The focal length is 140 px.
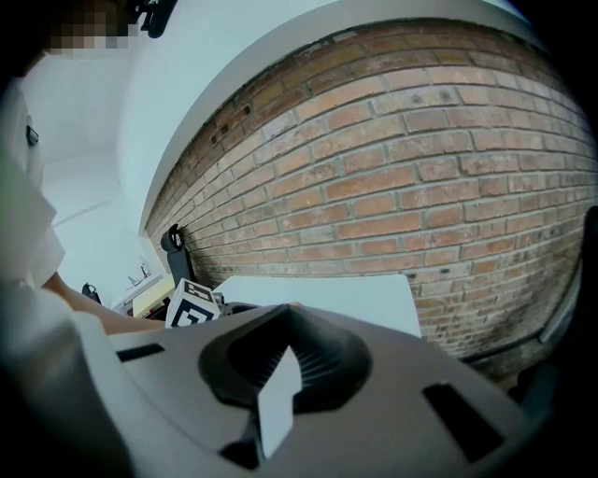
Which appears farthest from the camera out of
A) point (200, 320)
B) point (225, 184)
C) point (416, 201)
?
point (225, 184)

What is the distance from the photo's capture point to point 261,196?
0.46 m

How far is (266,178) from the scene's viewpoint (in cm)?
42.2

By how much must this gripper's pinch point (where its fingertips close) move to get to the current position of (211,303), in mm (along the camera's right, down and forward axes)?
(-126, 50, 85)

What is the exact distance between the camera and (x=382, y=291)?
332mm

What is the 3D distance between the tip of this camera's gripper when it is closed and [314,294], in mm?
344

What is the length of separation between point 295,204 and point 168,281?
154.8 centimetres

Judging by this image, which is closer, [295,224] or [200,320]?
[200,320]

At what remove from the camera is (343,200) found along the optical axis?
357mm

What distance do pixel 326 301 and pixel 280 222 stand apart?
0.28m

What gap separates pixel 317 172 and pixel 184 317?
0.42m

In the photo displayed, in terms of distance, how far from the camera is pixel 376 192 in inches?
12.37

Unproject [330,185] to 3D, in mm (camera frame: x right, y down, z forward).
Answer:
(89, -141, 355)

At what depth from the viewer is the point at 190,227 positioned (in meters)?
0.76

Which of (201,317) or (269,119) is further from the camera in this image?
(269,119)

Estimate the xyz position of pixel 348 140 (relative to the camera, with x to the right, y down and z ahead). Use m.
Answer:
(0.127, -0.238, 0.291)

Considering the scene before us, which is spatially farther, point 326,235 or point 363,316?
point 326,235

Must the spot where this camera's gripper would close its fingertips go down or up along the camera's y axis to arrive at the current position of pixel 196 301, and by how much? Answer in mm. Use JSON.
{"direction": "down", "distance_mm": 38}

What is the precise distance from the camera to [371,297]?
33.2 cm

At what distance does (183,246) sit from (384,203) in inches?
37.27

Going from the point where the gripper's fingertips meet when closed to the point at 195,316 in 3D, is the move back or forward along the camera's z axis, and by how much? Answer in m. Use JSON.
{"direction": "forward", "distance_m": 0.059}

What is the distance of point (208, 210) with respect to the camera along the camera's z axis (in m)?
0.61

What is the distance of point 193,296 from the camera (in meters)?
0.18

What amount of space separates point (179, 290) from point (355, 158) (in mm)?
440

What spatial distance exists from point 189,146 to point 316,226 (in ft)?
2.29

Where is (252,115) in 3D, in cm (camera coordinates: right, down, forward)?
(-13.6, -38.5, 34.9)

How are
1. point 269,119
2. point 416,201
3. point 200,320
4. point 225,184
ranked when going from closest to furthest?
1. point 200,320
2. point 416,201
3. point 269,119
4. point 225,184
